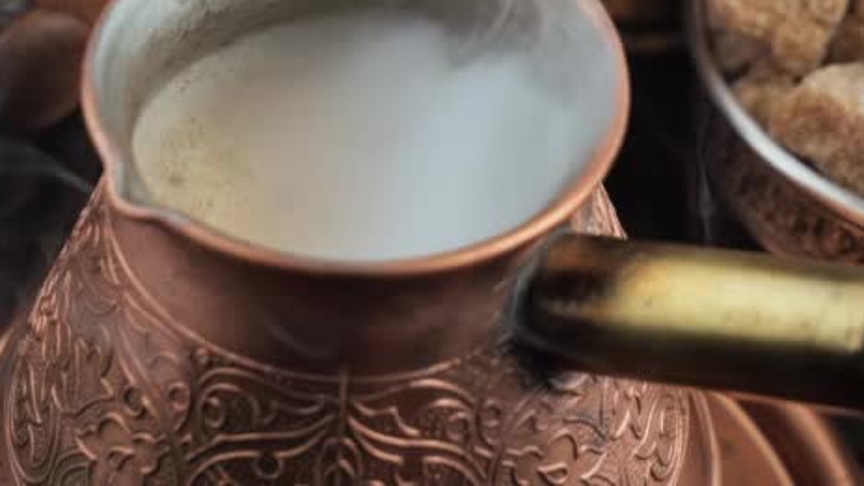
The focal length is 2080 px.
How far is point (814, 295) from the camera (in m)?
0.23
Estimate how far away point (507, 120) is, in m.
0.27
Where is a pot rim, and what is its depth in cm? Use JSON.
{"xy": [369, 267], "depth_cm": 23.4}
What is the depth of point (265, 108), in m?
0.28
